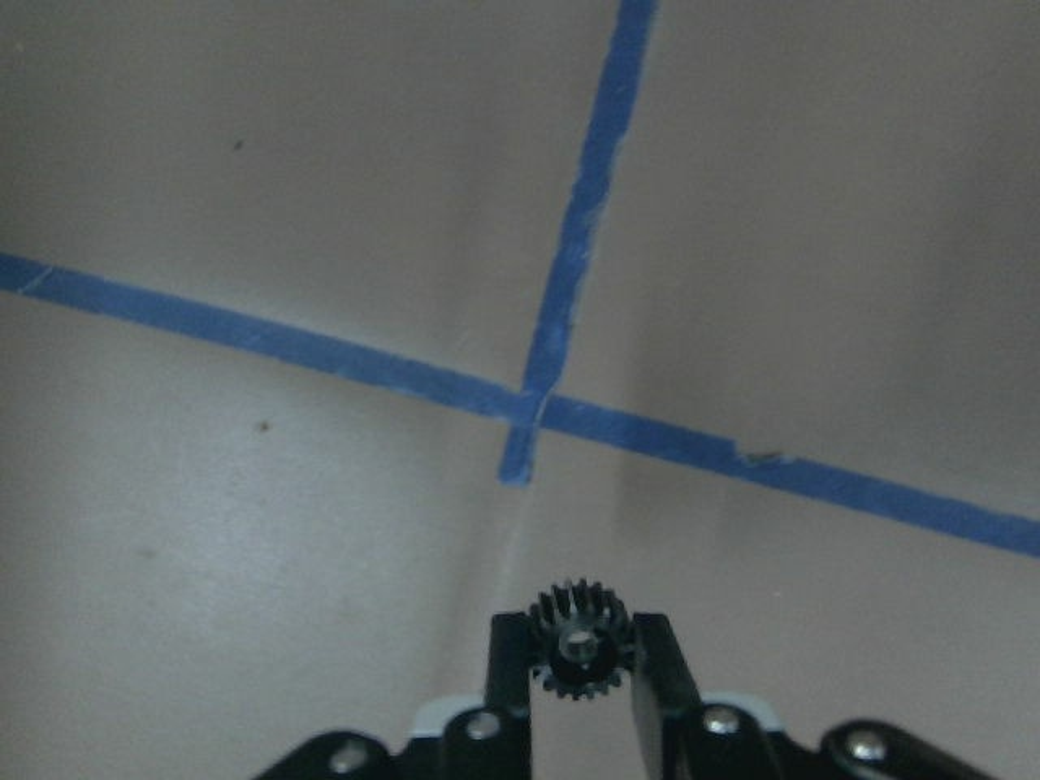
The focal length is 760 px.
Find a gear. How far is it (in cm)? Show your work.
Position in the image: (579, 621)
Endpoints: (579, 582), (585, 696)
Size in the image = sqrt((585 - 579)^2 + (696 - 582)^2) = 114 px
Actual size ≈ 2.2 cm
Depth = focal length * actual size / size in the image = 760 * 2.2 / 114 = 14.7 cm
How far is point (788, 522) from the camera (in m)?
0.206
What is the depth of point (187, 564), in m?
0.216
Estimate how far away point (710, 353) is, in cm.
20.1
